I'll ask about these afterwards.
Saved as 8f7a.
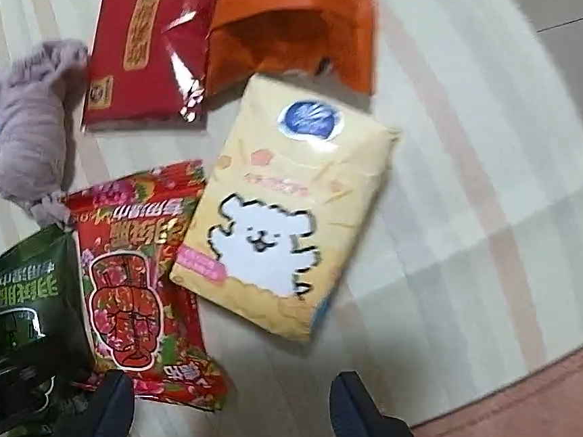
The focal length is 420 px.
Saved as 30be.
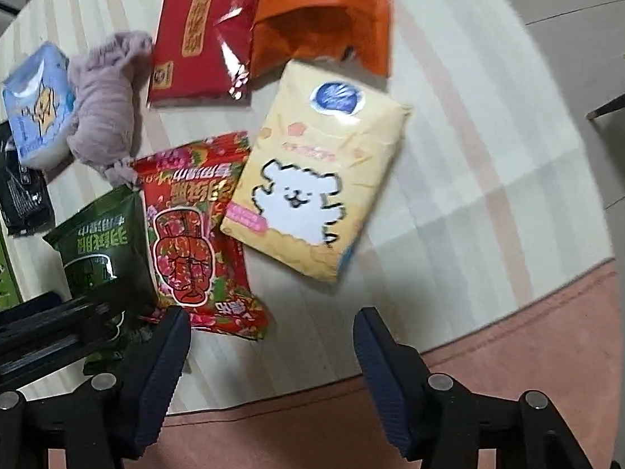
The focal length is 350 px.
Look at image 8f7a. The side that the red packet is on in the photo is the left.
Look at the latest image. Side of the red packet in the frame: left.
